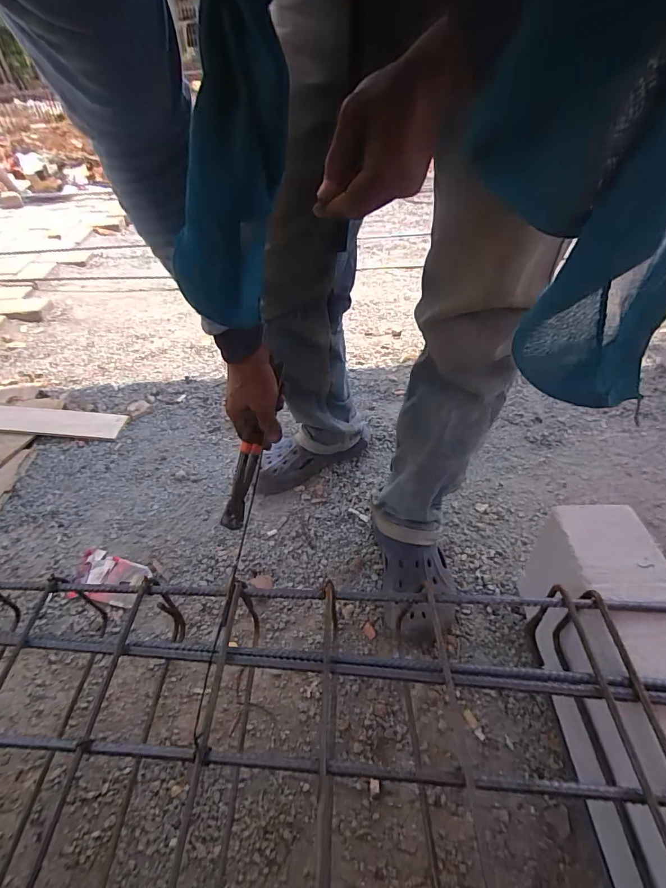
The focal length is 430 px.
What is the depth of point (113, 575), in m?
0.725
